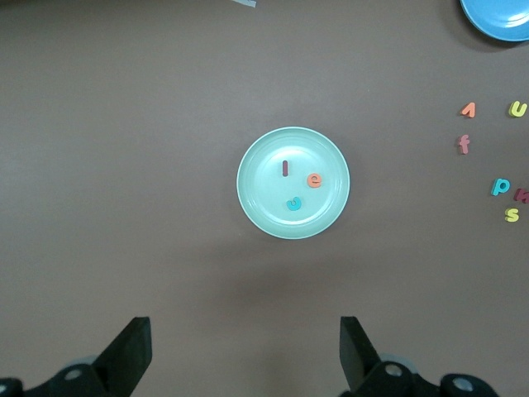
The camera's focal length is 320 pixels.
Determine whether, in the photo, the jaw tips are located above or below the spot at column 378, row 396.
above

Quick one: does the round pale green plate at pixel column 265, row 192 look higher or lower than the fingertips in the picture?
higher

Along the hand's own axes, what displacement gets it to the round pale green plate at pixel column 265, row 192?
0.7 centimetres right, then 4.3 centimetres up, then 42.3 centimetres forward

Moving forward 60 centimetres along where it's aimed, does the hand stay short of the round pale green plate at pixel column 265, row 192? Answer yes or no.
no

